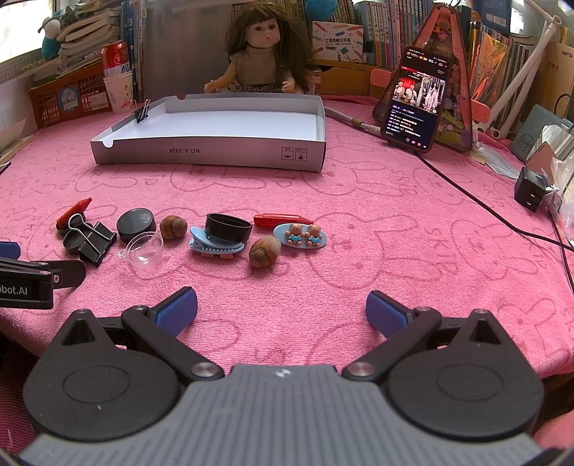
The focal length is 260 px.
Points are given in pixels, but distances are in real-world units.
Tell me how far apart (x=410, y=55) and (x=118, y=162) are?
44.7cm

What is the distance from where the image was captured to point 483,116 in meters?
0.338

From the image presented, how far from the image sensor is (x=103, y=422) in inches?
1.27

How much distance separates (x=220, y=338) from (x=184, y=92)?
61.3cm

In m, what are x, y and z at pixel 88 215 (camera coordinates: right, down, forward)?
(-0.193, -0.012, 0.213)

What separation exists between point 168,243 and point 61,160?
13.24 inches

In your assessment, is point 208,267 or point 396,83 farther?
point 396,83

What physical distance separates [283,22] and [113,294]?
53.7 cm

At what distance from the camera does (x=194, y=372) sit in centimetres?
5.5

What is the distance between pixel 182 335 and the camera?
0.455ft

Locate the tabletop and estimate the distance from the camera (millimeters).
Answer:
[358, 201], 244 millimeters

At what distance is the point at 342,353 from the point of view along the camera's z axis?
0.133 metres

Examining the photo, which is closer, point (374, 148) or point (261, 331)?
point (261, 331)

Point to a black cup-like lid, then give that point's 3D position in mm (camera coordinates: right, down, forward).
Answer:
(227, 228), at (-38, 0, 180)

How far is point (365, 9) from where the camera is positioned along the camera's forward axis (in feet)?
1.450

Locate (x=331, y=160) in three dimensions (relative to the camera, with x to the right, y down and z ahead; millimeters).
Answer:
(56, -80, 306)

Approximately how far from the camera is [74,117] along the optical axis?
1.824ft

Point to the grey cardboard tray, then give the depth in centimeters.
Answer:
[215, 154], 27.5 centimeters

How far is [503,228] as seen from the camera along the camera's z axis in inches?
8.72

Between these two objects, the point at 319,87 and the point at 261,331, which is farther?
the point at 319,87
